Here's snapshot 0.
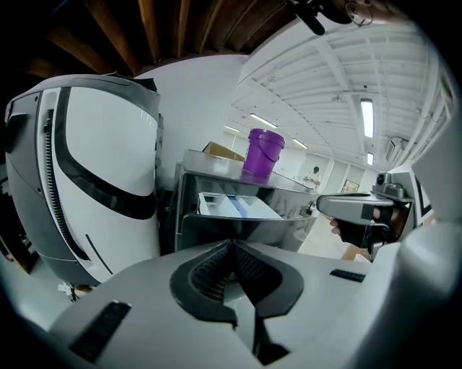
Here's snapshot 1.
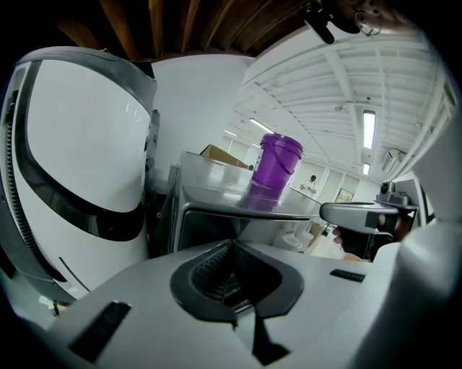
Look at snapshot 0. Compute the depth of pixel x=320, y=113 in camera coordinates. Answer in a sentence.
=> That's 1.99 meters.
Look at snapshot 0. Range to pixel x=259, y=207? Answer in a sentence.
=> It's 0.22 meters away.
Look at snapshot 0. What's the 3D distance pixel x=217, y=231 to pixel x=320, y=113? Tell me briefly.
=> roughly 3.47 meters
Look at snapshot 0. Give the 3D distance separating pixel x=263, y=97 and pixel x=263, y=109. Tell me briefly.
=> roughly 0.87 meters
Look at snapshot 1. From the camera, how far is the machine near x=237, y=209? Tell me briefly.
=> Roughly 0.11 meters.
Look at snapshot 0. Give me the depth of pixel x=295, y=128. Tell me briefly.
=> 3.41 meters, roughly.
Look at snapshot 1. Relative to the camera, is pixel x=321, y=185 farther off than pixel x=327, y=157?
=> Yes
